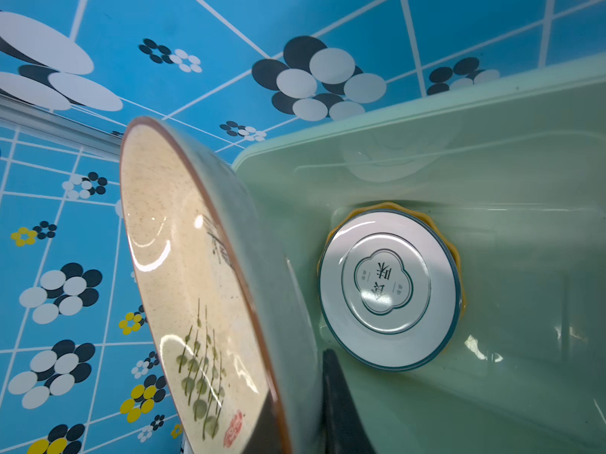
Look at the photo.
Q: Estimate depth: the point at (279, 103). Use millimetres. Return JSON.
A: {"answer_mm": 387}
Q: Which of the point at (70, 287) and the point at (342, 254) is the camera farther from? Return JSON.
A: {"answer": "point at (70, 287)"}
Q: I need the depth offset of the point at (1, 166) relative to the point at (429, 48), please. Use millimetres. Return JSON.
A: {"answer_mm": 176}
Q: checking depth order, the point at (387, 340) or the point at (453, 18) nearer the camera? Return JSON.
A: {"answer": "point at (453, 18)"}
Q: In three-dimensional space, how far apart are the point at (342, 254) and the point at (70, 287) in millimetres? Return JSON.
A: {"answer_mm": 555}
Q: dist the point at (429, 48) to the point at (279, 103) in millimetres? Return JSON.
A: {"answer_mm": 208}
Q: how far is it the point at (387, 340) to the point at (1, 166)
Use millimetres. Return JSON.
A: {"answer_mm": 684}
